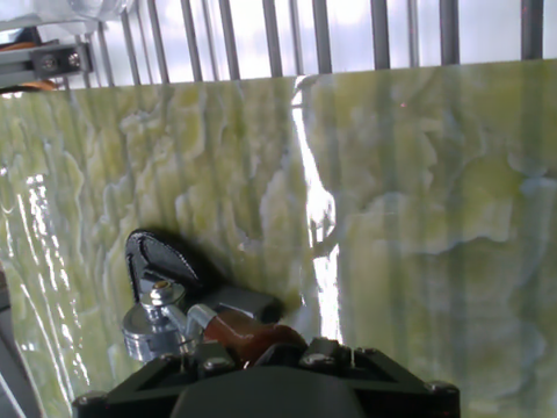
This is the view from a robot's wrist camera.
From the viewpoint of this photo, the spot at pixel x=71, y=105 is 53.7 centimetres away.
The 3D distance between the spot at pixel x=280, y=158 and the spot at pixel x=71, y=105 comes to 27.8 centimetres.
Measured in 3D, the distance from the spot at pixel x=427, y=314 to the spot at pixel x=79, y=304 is 48.7 centimetres.
